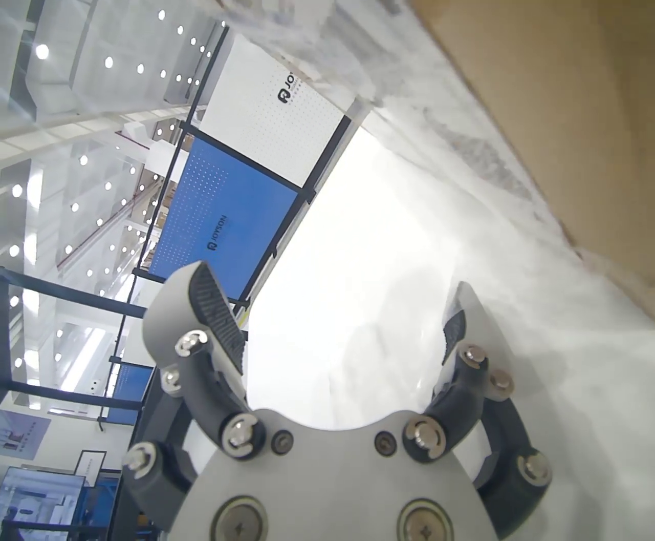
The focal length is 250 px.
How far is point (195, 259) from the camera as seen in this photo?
2.350 metres

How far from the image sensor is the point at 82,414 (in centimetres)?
331.2

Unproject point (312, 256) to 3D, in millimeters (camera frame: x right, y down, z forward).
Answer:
(-30, -20, 337)

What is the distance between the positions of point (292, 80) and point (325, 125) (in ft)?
1.322

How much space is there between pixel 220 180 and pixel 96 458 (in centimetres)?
359.1

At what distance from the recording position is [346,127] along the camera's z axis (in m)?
2.093

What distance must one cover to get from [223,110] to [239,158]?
34.3 cm

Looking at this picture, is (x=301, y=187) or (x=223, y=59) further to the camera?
(x=301, y=187)

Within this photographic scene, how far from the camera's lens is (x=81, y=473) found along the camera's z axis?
2360 mm

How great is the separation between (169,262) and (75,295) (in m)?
2.133

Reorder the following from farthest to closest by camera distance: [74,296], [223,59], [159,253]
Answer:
[159,253] > [223,59] > [74,296]

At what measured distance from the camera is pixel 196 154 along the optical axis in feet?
6.139

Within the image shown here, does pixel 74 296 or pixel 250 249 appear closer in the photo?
pixel 74 296

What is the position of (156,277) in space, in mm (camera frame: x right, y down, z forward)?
(-1728, 70, 2309)

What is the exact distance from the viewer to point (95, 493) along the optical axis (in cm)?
234.5

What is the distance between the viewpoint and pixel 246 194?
2155 mm

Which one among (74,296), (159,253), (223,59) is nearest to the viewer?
(74,296)

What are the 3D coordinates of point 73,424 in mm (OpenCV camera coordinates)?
(-3658, 2157, 3089)

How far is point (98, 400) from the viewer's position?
23.72 inches

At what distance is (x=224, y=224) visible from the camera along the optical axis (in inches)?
88.43

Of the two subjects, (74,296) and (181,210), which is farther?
(181,210)

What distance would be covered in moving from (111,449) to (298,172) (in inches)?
173.03

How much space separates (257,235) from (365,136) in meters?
2.229
